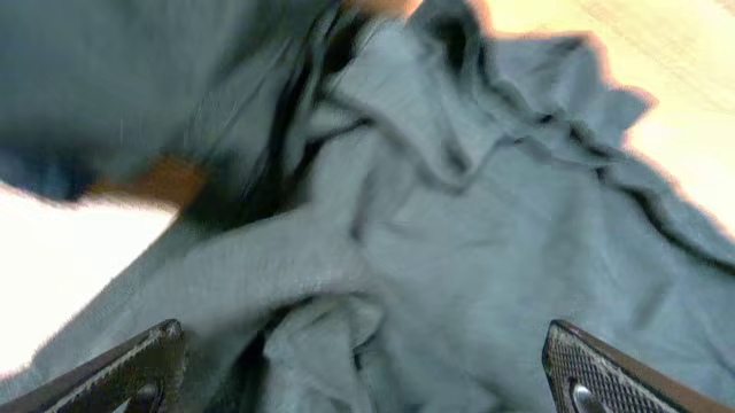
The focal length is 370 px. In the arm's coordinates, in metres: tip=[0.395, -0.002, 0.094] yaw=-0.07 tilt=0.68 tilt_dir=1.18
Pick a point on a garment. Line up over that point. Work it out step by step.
Garment: at (392, 145)
Where the gripper would land: (317, 307)
Offset right in the image ~ 0.033 m
Offset up in the image ~ 0.083 m
Image right, in the arm's axes = (cos(yaw), sin(yaw)) = (cos(-0.07), sin(-0.07)) = (0.998, -0.070)
Image up, in the arm's axes = (-sin(yaw), cos(yaw)) = (0.070, 0.998)
Move = offset right * image right + offset up * image up = 0.033 * (0.998, -0.070) + 0.083 * (0.070, 0.998) = (0.039, 0.081) m
Target = tip + move = (0.395, -0.002) + (0.039, 0.081) = (0.434, 0.079) m
Distance to move = sqrt(0.039**2 + 0.081**2) = 0.090 m
Lined up before the move (within 0.02 m)? 0.090 >= 0.02, so no
